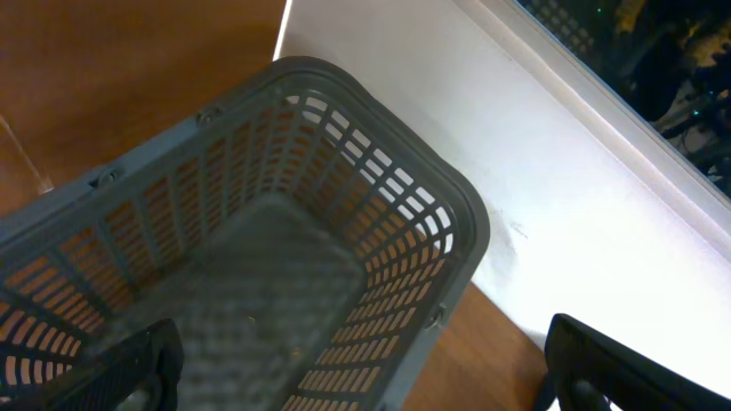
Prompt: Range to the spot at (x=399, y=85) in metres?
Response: About 0.572 m.

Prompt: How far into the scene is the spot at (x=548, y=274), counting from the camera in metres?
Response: About 0.618 m.

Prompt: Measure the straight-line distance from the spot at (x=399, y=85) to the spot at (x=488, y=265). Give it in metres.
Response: About 0.364 m.

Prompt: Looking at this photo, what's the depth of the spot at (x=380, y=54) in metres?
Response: About 0.558 m.

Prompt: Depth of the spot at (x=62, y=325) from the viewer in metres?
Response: About 0.356 m.

